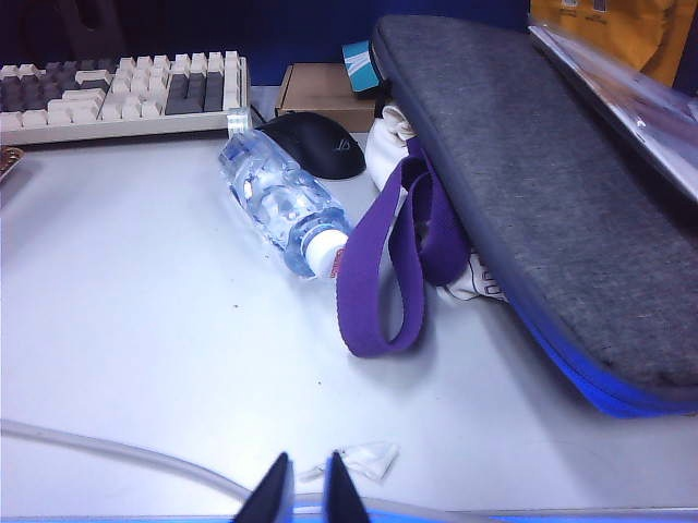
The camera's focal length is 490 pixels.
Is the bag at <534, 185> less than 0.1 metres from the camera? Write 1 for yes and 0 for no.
0

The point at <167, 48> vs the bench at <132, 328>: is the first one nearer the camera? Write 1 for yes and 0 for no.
0

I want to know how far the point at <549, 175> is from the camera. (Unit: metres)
0.30

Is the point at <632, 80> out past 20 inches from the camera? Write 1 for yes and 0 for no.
0

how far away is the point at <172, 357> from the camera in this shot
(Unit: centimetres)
29

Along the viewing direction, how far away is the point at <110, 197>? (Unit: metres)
0.44

